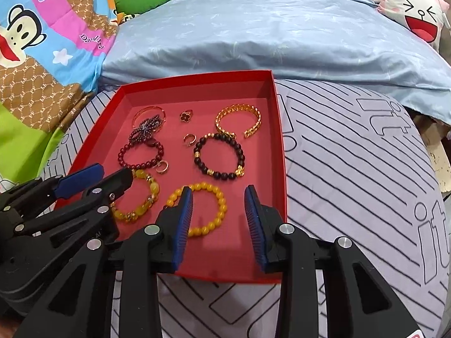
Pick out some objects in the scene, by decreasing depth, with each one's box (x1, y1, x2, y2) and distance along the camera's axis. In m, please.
1. red box: [71, 70, 287, 283]; 0.296 m
2. gold ring: [180, 110, 193, 123]; 0.269 m
3. dark red bead bracelet: [118, 137, 164, 170]; 0.254 m
4. gold bracelet: [215, 104, 261, 138]; 0.237 m
5. black bead bracelet: [194, 133, 245, 181]; 0.204 m
6. yellow bead bracelet: [110, 169, 160, 223]; 0.188 m
7. yellow bead bracelet: [166, 182, 227, 237]; 0.169 m

